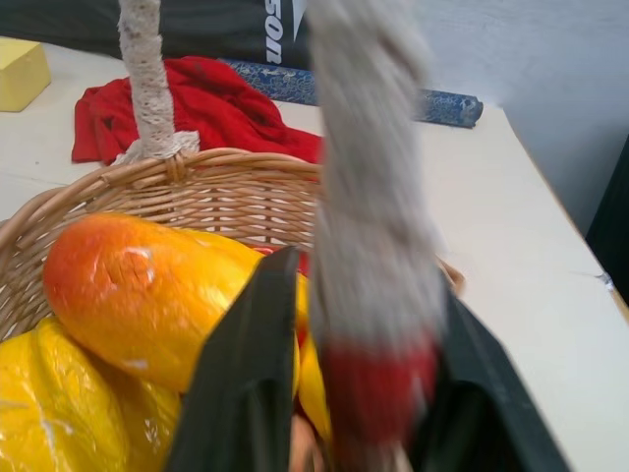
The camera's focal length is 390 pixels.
depth of point (101, 185)
Use millimetres. Format: JSON

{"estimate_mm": 193}

From the camera's point of view, is point (241, 117) or point (116, 377) farther away? Format: JSON

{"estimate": "point (241, 117)"}

ok so point (540, 73) and point (74, 248), which one is further away from the camera in this shot
Format: JSON

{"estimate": "point (540, 73)"}

At what distance from the camera does point (155, 319) appear? Use millimetres. Format: JSON

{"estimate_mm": 133}

distance from point (116, 377) to point (122, 361)? Use millimetres. Format: JSON

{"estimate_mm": 11}

Point (122, 361) — depth? Use millimetres. Format: JSON

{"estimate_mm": 138}

So how far is point (74, 248) from point (540, 73)? Use millimetres. Format: JSON

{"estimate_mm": 700}

